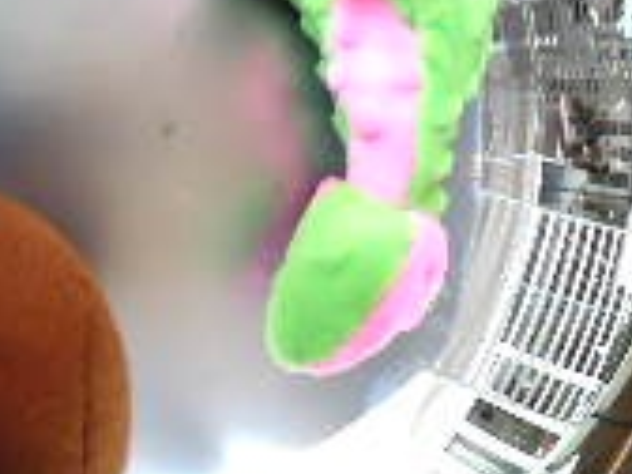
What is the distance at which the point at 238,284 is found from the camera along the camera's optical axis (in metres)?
0.12

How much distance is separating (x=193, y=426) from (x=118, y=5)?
19.8 cm

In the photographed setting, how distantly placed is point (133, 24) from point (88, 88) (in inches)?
1.07

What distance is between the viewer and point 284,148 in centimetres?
11.6

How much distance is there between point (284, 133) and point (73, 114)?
82 mm

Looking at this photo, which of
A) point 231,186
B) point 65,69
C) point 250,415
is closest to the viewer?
point 65,69

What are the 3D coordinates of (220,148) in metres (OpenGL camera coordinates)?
(-0.035, 0.033, -0.097)

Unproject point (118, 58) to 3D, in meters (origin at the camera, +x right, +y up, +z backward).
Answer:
(-0.061, 0.057, -0.064)

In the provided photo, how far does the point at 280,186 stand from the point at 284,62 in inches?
2.10

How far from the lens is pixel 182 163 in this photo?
0.296 feet

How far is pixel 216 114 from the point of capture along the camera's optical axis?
0.303 feet

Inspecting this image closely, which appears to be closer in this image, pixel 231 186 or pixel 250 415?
pixel 231 186

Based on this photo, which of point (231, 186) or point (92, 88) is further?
point (231, 186)

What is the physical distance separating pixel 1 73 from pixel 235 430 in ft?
0.69

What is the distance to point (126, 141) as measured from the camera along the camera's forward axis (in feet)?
0.25

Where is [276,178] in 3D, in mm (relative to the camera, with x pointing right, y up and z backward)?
(-16, 25, -118)

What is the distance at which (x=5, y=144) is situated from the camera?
0.161 ft

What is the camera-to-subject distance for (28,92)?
48mm

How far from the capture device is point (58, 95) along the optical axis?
5.5 cm

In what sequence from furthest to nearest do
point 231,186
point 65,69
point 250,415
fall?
point 250,415 > point 231,186 > point 65,69

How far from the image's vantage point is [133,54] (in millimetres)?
67

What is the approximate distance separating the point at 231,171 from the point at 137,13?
6.8cm

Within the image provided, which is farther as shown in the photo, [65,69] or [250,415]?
[250,415]
